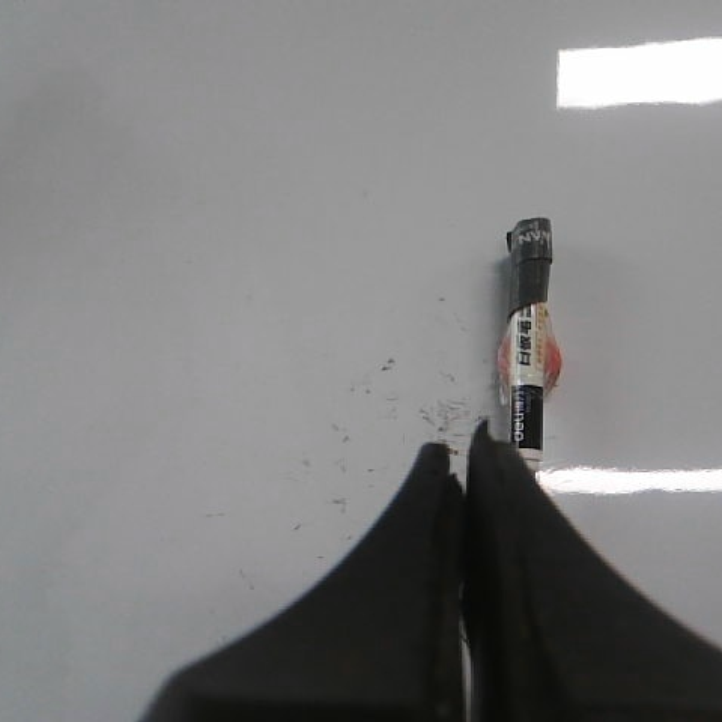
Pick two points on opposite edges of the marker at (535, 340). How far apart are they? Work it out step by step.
Actual span: about 2.5 cm
Opposite edges: (503, 338), (556, 342)
Span in pixels = sqrt((556 - 503)^2 + (342 - 338)^2) = 53 px
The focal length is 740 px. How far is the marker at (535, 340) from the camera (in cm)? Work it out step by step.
Distance from the camera = focal length * actual span / span in pixels = 740 * 2.5 / 53 = 34.9 cm
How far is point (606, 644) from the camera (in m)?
0.061
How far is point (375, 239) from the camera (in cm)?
37.3
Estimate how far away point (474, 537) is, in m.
0.102
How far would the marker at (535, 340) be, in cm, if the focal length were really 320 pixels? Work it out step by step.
Distance from the camera = focal length * actual span / span in pixels = 320 * 2.5 / 53 = 15.1 cm
